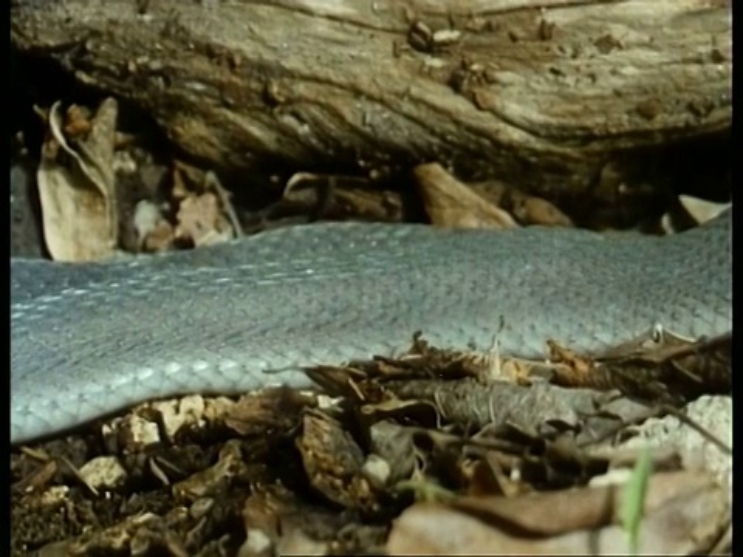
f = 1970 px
Input: How much is the distance from the curled dry leaf @ (79, 186) to pixel (570, 327), in mm?
Output: 168
Input: Between pixel (239, 461) and pixel (82, 265), how far is it, in mm?
Output: 114
Input: Find the depth of the curled dry leaf @ (79, 186). Measure in mm.
Output: 609
Input: I want to know how far pixel (629, 84) is from the camera. Measure in mm.
Output: 562
Input: Report the depth value at pixel (570, 327). Measure in mm.
Output: 534
Input: Guess how far pixel (82, 265) is from the lens. Measure in mm.
Output: 612
Input: In this picture, how far from the camera is pixel (239, 461), in mm?
Output: 528
